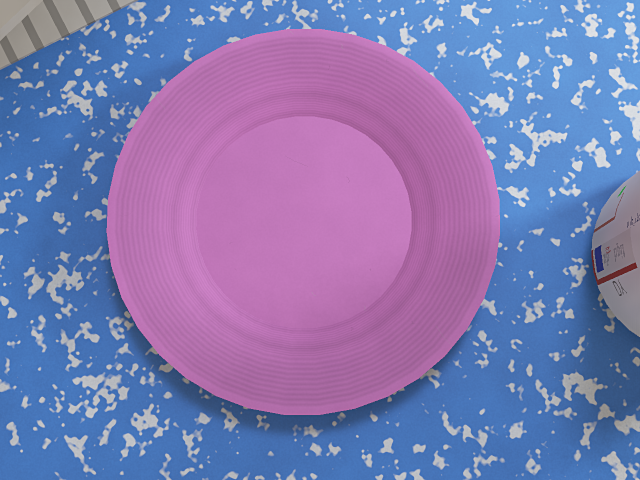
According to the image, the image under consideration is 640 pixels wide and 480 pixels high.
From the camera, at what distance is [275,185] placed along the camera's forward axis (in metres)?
0.40

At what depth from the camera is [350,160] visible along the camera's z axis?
40.3cm

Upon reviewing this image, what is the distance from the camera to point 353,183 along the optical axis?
1.318ft

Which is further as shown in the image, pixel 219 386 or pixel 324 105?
pixel 324 105

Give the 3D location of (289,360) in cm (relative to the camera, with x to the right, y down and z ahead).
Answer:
(-1.2, 4.8, 38.3)

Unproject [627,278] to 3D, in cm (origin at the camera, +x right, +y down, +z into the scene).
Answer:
(11.4, 1.4, 35.4)

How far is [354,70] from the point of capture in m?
0.40

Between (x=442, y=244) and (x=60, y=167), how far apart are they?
16.6cm

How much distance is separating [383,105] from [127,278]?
128 mm

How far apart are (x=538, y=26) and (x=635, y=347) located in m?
0.14

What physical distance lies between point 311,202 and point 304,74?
0.178ft

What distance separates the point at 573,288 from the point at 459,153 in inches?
2.90

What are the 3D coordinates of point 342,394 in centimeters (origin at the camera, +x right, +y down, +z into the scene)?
(0.9, 6.1, 37.7)

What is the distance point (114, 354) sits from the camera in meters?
0.40

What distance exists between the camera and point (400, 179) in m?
0.40

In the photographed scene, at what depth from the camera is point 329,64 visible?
40.2cm

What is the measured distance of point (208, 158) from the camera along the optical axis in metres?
0.40

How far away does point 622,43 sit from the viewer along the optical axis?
0.41 meters
